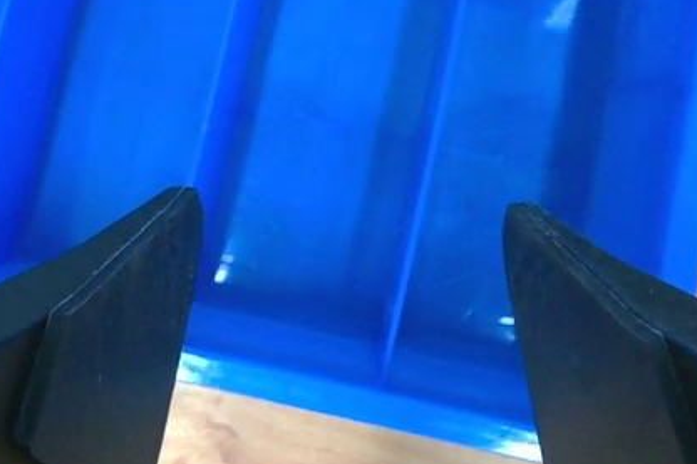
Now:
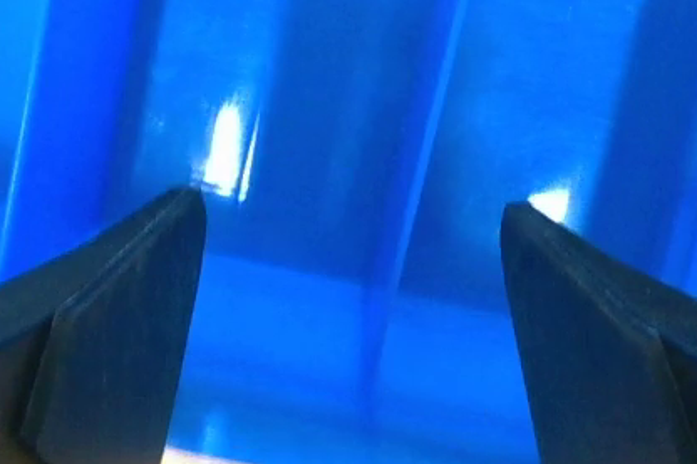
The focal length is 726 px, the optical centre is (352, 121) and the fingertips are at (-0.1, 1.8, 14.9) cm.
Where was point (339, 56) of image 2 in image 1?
[352, 188]
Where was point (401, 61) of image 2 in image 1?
[391, 193]
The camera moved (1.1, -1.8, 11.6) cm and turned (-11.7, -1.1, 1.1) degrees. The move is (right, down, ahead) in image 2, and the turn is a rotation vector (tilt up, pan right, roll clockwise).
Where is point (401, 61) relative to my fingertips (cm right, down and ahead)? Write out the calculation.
In image 1: (391, 193)
Lens distortion: small, but there's too little parallax to triangulate reliably
Depth by eye: about 20.2 cm
Right of the camera = (x - centre x) * depth / focal length = (401 - 352) * 20.2 / 726 = 1.4 cm
Down from the camera = (y - centre y) * depth / focal length = (61 - 121) * 20.2 / 726 = -1.7 cm
From the fingertips = (right, down, depth) - fingertips = (1.4, -1.7, 20.2) - (-0.1, 1.8, 14.9) = (1.5, -3.5, 5.3) cm
Between the fingers? no
